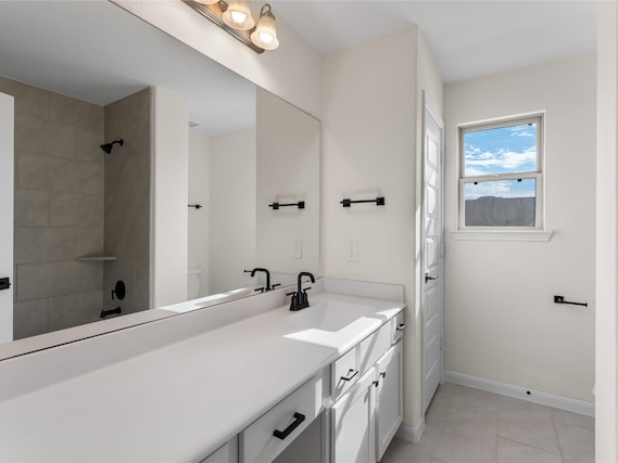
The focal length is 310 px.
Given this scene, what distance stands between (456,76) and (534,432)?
263cm

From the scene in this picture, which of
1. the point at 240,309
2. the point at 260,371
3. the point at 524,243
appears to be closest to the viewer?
the point at 260,371

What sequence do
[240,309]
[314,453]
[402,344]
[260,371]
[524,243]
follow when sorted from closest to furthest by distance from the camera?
[260,371], [314,453], [240,309], [402,344], [524,243]

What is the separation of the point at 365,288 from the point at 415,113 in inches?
45.0

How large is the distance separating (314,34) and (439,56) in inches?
37.6

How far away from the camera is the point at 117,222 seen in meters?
1.06

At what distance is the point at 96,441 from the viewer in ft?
2.13

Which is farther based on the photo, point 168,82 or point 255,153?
point 255,153

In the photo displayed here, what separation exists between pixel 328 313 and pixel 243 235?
67 centimetres

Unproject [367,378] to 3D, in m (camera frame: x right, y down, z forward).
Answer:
(0.27, 0.68, 1.43)

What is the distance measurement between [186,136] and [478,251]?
2.35m

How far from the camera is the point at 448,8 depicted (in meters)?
1.73

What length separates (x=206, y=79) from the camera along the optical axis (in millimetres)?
1395

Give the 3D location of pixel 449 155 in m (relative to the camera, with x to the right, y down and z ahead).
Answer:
(1.21, -0.65, 2.66)

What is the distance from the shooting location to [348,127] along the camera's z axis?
2.11m

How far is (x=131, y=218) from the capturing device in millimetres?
1102

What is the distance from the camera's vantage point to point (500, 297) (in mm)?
2480

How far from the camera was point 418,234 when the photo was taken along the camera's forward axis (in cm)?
195

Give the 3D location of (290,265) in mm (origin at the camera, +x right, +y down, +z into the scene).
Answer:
(-118, 218, 2003)

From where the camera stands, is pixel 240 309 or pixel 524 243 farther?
pixel 524 243

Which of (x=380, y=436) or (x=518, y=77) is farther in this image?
(x=518, y=77)

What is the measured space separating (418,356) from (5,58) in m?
2.25

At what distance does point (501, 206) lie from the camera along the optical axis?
253 cm
